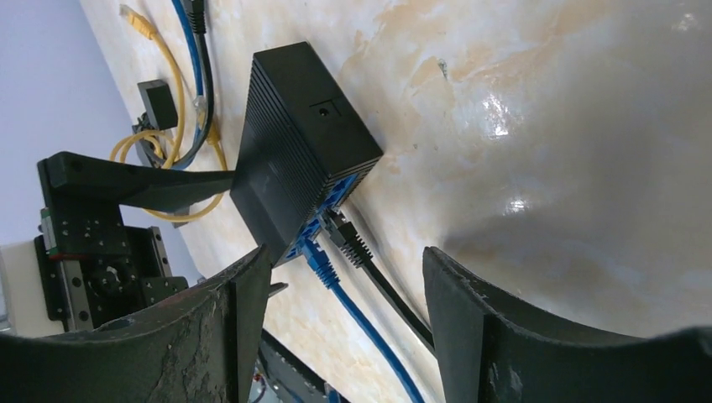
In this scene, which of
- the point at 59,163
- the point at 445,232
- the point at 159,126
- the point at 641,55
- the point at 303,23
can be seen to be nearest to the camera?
the point at 641,55

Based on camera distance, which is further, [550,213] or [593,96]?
[550,213]

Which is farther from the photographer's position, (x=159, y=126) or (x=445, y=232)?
(x=159, y=126)

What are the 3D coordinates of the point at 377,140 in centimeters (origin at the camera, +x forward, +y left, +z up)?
(15.7, -0.9, 2.7)

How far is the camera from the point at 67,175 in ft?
0.68

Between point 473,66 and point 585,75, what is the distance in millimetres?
32

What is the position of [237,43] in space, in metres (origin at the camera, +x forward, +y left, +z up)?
(0.228, 0.075, 0.102)

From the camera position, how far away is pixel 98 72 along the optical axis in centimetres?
75.5

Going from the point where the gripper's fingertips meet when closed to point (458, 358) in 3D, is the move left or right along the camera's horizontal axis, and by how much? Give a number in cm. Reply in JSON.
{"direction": "right", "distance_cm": 3.2}

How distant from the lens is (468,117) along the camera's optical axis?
11.7cm

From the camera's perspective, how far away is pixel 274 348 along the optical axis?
48.7cm

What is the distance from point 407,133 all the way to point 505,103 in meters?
0.04

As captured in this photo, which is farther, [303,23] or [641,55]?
[303,23]

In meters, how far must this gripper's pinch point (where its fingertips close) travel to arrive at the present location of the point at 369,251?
0.05

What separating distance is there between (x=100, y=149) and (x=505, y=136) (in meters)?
0.88

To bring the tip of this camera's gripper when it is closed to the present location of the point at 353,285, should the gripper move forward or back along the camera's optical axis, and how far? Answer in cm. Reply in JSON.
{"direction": "forward", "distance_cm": 7.9}

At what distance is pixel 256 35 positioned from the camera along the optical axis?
206 mm

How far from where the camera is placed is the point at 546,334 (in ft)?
0.22

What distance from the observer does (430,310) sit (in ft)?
0.44

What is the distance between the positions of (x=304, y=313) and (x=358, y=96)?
9.10 inches

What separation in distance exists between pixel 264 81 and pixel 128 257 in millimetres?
190

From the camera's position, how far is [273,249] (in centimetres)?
23.9

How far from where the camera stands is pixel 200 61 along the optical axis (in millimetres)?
285

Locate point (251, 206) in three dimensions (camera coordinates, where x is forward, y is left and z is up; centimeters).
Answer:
(23.9, 6.9, -0.1)

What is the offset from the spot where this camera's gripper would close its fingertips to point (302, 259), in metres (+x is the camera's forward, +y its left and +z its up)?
(0.131, 0.037, -0.022)

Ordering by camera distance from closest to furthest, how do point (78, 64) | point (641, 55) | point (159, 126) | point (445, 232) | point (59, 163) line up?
point (641, 55)
point (445, 232)
point (59, 163)
point (159, 126)
point (78, 64)

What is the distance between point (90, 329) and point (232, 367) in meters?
0.16
